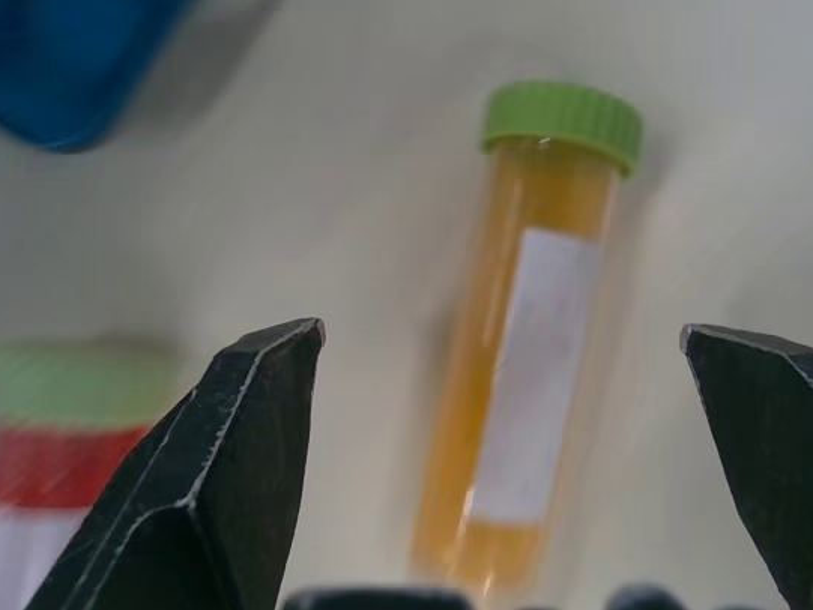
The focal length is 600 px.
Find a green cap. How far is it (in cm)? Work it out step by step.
Position in the image: (565, 120)
Edges: (487, 108), (641, 138)
Apparent size = sqrt((641 - 487)**2 + (138 - 108)**2) = 157 px
Real size ~ 3.6 cm
Distance = focal length * real size / apparent size = 600 * 3.6 / 157 = 13.8 cm
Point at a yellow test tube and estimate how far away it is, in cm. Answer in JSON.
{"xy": [514, 365], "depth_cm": 12.8}
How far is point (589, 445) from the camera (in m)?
0.139
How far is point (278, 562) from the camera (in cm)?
7.4
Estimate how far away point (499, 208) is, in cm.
13.2
